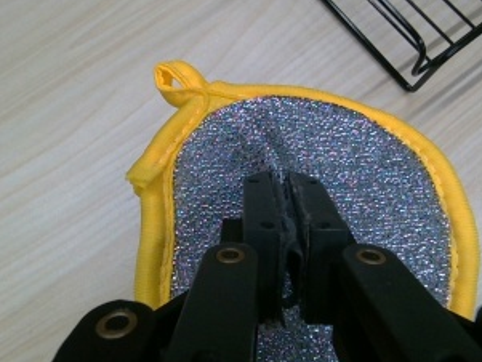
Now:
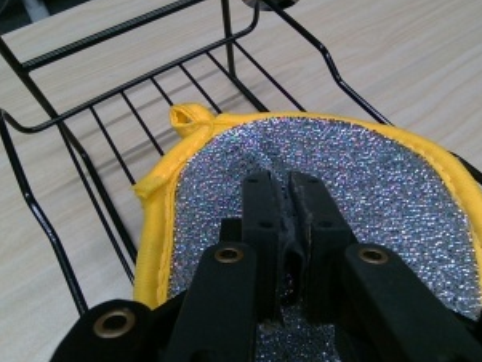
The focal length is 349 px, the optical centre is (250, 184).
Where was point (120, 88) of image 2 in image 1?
out of view
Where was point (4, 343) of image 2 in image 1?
[223, 25]
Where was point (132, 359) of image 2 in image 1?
on the gripper
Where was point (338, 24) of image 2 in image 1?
out of view
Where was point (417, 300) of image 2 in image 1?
on the gripper
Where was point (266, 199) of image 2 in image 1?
on the gripper
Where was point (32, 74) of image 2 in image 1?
out of view
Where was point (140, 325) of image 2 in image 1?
on the gripper
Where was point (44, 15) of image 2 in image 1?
out of view
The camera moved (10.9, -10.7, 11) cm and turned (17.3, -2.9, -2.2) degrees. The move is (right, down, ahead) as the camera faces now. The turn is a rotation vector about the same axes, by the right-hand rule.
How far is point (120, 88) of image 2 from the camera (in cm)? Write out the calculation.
Same point in image 1: out of view, so can't triangulate
Estimated depth: about 18.0 cm
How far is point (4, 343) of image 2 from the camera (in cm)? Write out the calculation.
Same point in image 1: (223, 25)
Lens distortion: small
Corrected for the turn = (223, 25) rotated by (-17.3, 2.9, 2.2) degrees = (246, 140)
Disparity in x = 246 - 4 = 242 px
Pixels from centre = 246 - 250 = -4 px
Depth = (focal length * move right - pixels from centre * move ahead) / disparity = (349 * 10.9 - (-4) * 11) / 242 = (3804.1 - (-44)) / 242 = 3848.1 / 242 = 15.9 cm
